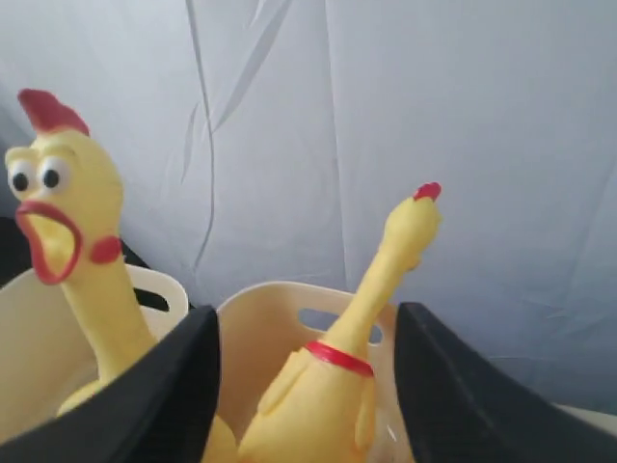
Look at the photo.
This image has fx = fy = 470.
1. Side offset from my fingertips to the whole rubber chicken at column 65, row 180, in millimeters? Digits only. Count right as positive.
-86
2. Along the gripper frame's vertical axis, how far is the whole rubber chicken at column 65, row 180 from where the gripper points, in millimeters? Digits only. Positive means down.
-22
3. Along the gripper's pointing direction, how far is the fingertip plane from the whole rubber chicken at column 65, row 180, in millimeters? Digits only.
64
